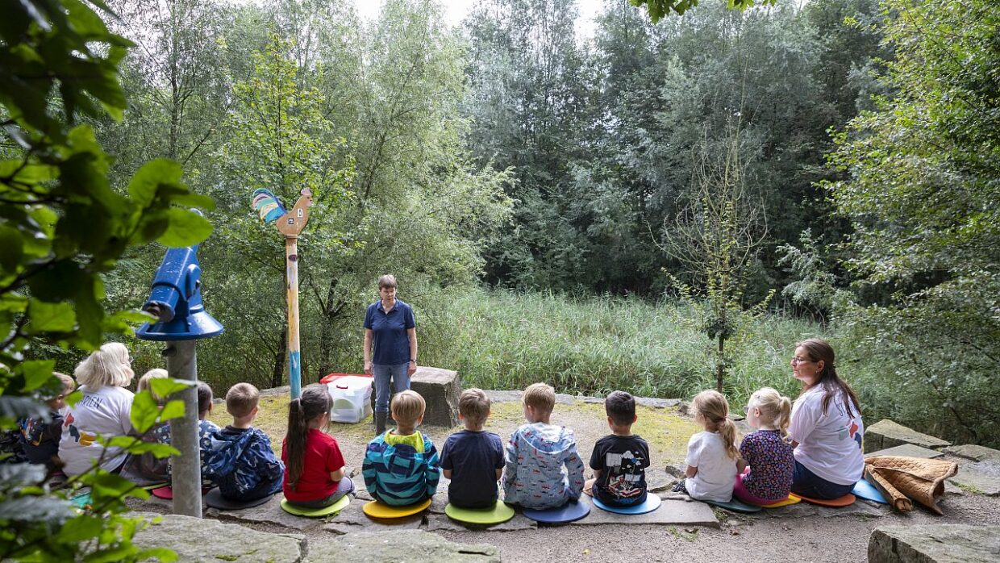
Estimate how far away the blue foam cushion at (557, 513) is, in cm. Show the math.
Edges: (527, 518), (590, 508)
Actual span ≈ 34.2 cm
Span in the image = √((590 - 527)² + (518 - 508)²) = 64 px
Focal length ≈ 580 px
Depth = focal length · actual span / span in the image = 580 · 34.2 / 64 = 309.9 cm
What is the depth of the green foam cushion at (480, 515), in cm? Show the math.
Edges: (446, 515), (514, 510)
Actual span ≈ 36.3 cm
Span in the image = √((514 - 446)² + (515 - 510)²) = 68 px
Depth = focal length · actual span / span in the image = 580 · 36.3 / 68 = 309.6 cm
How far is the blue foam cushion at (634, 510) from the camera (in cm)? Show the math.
Edges: (594, 505), (661, 499)
Actual span ≈ 36.9 cm
Span in the image = √((661 - 594)² + (505 - 499)²) = 67 px
Depth = focal length · actual span / span in the image = 580 · 36.9 / 67 = 319.4 cm
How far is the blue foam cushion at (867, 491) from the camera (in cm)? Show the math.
Edges: (857, 481), (886, 504)
Actual span ≈ 21.8 cm
Span in the image = √((886 - 857)² + (504 - 481)²) = 37 px
Depth = focal length · actual span / span in the image = 580 · 21.8 / 37 = 341.7 cm
